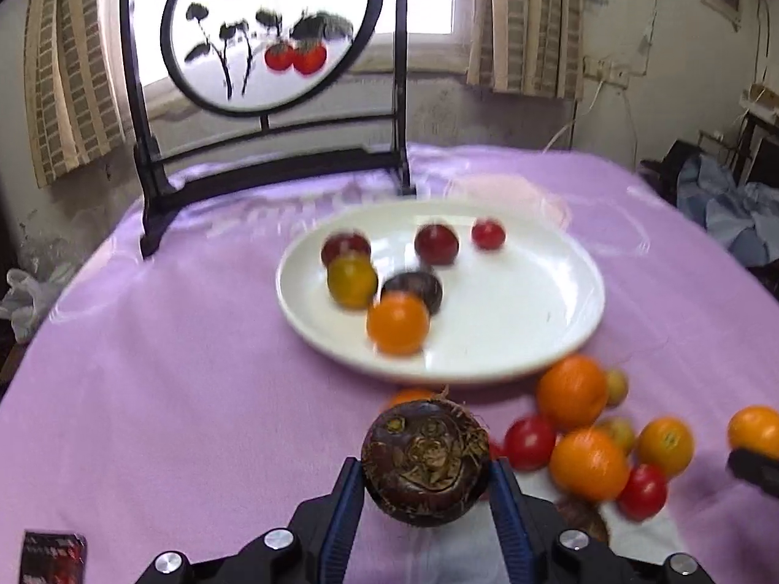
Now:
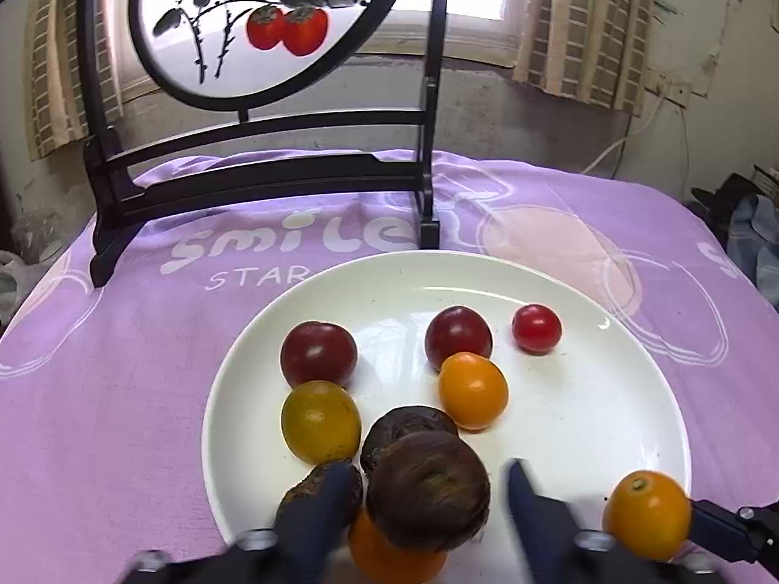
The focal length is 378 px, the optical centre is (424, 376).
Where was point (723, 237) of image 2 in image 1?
[672, 196]
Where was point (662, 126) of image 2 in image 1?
[606, 108]
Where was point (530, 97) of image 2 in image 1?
[484, 98]
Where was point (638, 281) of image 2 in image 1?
[569, 211]
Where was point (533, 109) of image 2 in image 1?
[487, 108]
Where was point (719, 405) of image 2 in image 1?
[642, 279]
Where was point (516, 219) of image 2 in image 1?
[473, 183]
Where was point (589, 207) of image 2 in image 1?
[530, 170]
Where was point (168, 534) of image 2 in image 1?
[240, 368]
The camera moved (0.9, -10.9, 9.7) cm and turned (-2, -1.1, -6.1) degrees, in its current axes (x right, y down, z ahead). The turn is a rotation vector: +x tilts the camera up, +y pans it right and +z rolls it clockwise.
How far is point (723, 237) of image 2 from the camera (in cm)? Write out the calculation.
Match in image 1: (672, 196)
Lens distortion: too large to triangulate
Depth by eye ~ 76.6 cm
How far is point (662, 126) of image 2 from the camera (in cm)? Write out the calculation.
Match in image 1: (606, 108)
Lens distortion: too large to triangulate
Depth by eye ~ 77.0 cm
